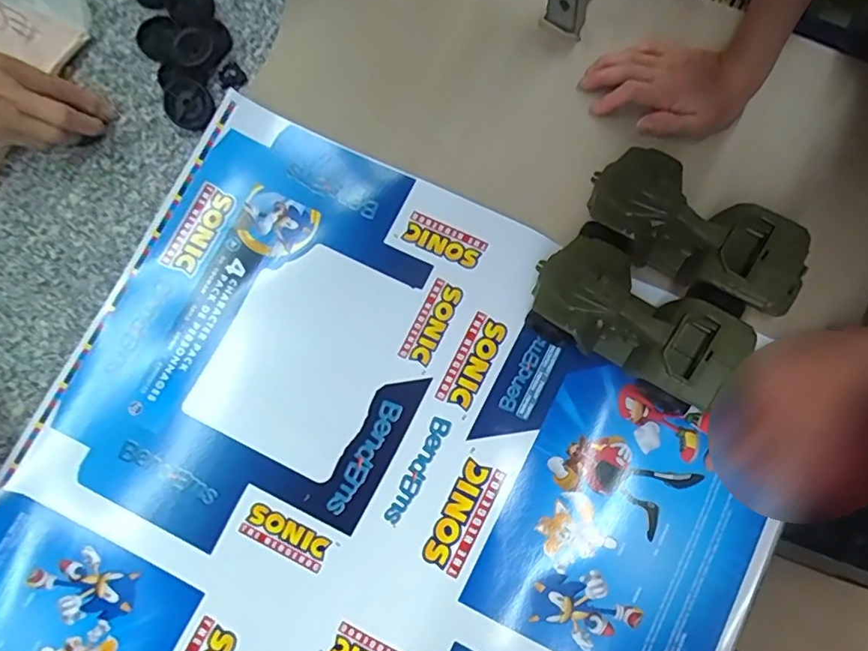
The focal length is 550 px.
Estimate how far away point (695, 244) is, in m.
0.431
